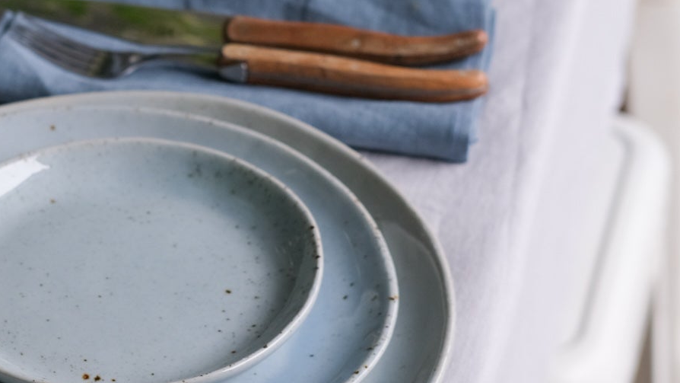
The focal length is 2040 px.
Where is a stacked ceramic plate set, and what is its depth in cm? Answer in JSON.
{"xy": [102, 326], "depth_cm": 79.7}
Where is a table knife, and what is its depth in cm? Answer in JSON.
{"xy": [246, 30], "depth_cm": 95.6}
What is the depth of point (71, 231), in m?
0.838
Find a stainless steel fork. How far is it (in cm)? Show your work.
Pixel: (262, 67)
Opposite edges: (14, 37), (487, 87)
Span in the image = √((487 − 14)² + (87 − 37)²) = 476 px
Actual span ≈ 21.9 cm
Distance from the camera = focal length × actual span ÷ span in the image = 2040 × 21.9 ÷ 476 = 93.9 cm
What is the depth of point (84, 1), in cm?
97.8
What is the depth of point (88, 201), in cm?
84.9
